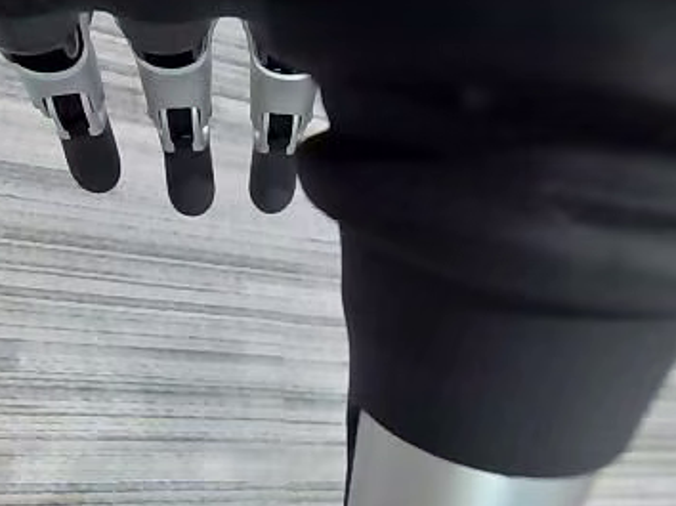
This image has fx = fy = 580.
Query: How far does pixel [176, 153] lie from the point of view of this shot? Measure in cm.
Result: 17.3 centimeters
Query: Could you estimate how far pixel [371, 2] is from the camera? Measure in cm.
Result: 5.1 centimeters
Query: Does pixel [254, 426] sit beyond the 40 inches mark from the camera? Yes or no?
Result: No
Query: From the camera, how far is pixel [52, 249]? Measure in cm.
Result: 58.2 centimeters
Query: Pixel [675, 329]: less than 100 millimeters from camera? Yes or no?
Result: Yes
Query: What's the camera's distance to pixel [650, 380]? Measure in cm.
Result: 7.0 centimeters
